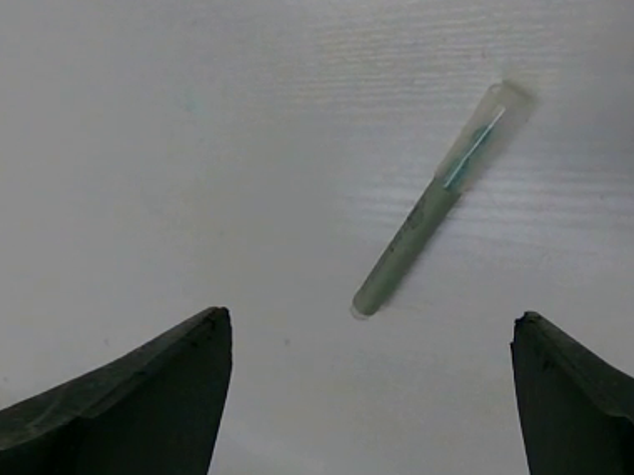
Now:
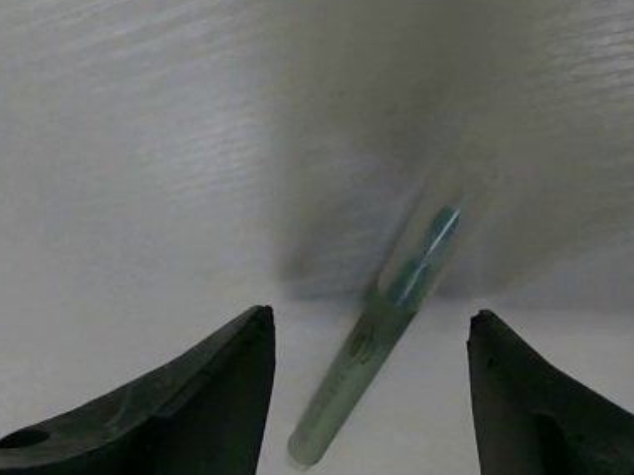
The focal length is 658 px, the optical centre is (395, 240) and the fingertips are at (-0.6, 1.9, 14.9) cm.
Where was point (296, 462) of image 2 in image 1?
[357, 312]
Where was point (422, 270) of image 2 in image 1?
[463, 166]
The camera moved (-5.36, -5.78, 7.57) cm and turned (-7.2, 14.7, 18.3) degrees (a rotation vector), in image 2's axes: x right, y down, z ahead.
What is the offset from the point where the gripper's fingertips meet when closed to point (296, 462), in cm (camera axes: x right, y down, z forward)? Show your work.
Same point in image 1: (357, 312)
Lens distortion: small
Without the rotation = (357, 312) rotated by (7.2, -14.7, -18.3) degrees = (198, 268)
Shift in y = 268 - 462 = -194 px
Pixels from centre = 268 - 240 = 28 px
Depth = (focal length · move down - pixels from centre · move ahead) / shift = (658 · (-5.78) - 28 · 7.57) / (-194) = (-3803.24 - 211.96) / (-194) = -4015.2 / (-194) = 20.7 cm
Right of the camera = (x - centre x) · depth / focal length = (296 - 395) · 20.7 / 658 = -3.1 cm
Down from the camera = (y - centre y) · depth / focal length = (462 - 240) · 20.7 / 658 = 7.0 cm
Offset = (right, down, depth) - fingertips = (-3.1, 7.0, 20.7) - (-0.6, 1.9, 14.9) = (-2.5, 5.1, 5.8) cm
Would the fingertips close on that exact spot? no
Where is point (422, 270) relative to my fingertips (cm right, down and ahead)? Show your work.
Same point in image 1: (463, 166)
Lens distortion: small
Without the rotation = (463, 166) rotated by (7.2, -14.7, -18.3) degrees = (254, 89)
Shift in y = 89 - 270 = -181 px
Pixels from centre = 89 - 240 = -151 px
Depth = (focal length · move down - pixels from centre · move ahead) / shift = (658 · (-5.78) - (-151) · 7.57) / (-181) = (-3803.24 - (-1143.07)) / (-181) = -2660.17 / (-181) = 14.7 cm
Right of the camera = (x - centre x) · depth / focal length = (422 - 395) · 14.7 / 658 = 0.6 cm
Down from the camera = (y - centre y) · depth / focal length = (270 - 240) · 14.7 / 658 = 0.7 cm
Offset = (right, down, depth) - fingertips = (0.6, 0.7, 14.7) - (-0.6, 1.9, 14.9) = (1.2, -1.2, -0.2) cm
Would the fingertips close on that exact spot? maybe
